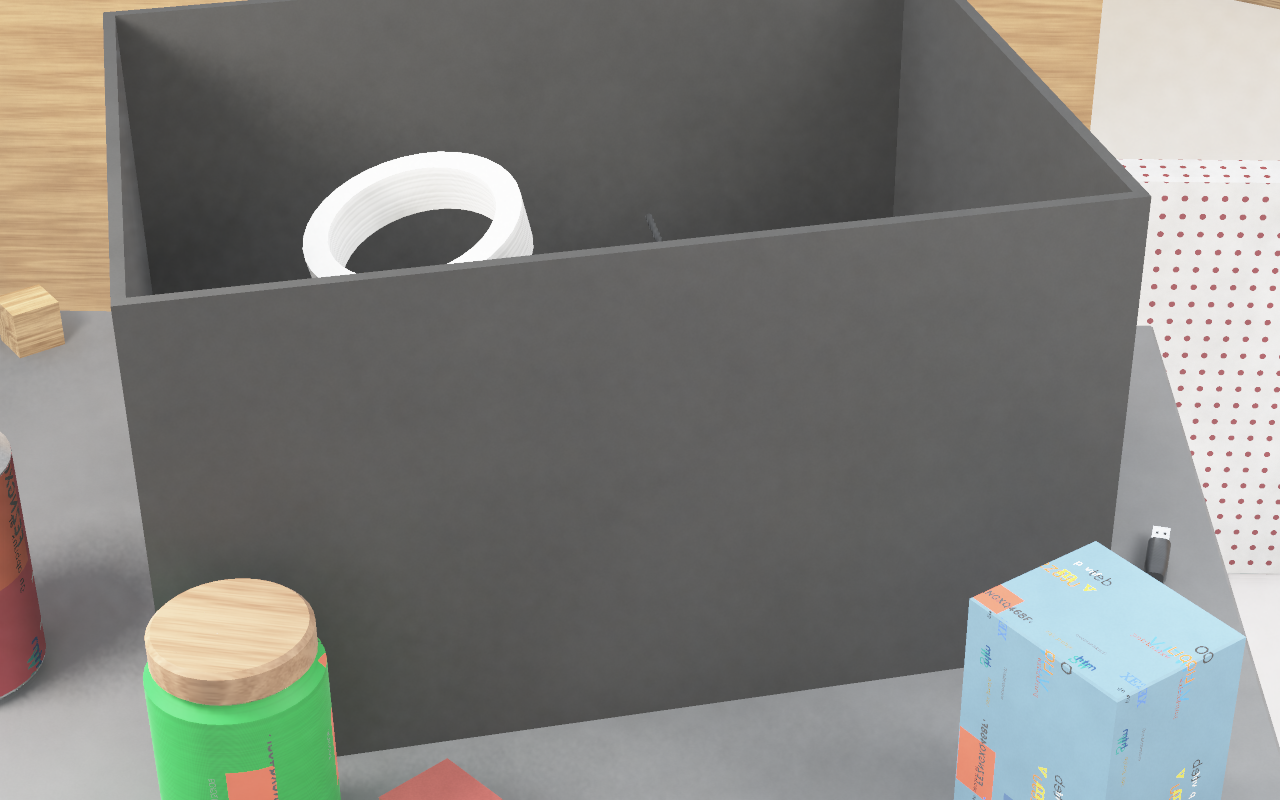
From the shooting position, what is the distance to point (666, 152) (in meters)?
1.166

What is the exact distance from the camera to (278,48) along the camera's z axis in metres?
1.094

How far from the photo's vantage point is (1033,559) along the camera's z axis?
3.179ft

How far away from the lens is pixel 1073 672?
31.16 inches

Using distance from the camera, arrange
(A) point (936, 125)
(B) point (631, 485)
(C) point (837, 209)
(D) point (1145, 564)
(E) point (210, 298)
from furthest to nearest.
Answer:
(C) point (837, 209) > (A) point (936, 125) > (D) point (1145, 564) > (B) point (631, 485) > (E) point (210, 298)

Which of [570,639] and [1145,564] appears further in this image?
[1145,564]

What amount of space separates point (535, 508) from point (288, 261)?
0.306m

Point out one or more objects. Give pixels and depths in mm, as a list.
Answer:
- plug (1158, 554): 1044 mm
- jar (240, 696): 822 mm

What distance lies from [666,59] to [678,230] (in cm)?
9.6

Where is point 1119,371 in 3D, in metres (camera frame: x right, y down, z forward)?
(0.196, -0.012, 0.929)

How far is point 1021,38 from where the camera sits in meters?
1.534

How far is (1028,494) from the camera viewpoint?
3.120 feet

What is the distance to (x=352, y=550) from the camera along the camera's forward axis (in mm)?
894

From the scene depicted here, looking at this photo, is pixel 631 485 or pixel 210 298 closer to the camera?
pixel 210 298

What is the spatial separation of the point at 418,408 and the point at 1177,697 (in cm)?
30.0

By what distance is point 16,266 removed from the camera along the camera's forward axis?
65.39 inches

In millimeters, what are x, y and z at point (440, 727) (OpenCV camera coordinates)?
(-83, 136, 947)

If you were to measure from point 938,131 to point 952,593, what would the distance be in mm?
264
